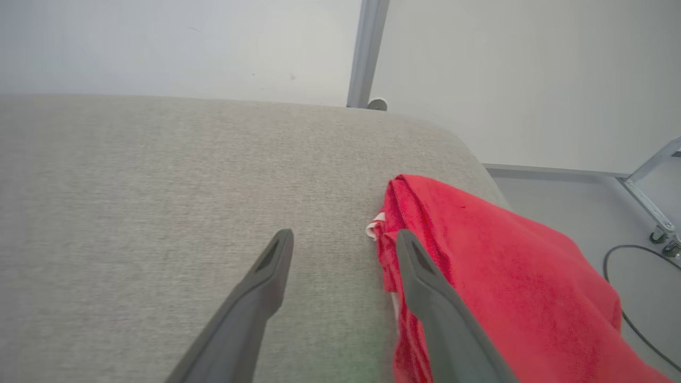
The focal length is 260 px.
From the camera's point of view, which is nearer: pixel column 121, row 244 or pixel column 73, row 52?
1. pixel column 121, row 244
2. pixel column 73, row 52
1
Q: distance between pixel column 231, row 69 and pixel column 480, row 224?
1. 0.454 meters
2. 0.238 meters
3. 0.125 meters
1
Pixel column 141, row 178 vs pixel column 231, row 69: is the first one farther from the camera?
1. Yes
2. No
2
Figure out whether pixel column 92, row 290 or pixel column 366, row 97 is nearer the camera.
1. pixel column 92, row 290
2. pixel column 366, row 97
1
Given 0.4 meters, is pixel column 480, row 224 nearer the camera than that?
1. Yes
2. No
1
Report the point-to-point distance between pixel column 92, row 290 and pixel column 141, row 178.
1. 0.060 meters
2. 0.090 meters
2
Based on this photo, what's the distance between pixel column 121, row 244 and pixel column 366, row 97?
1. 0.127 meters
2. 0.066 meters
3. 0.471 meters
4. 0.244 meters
3
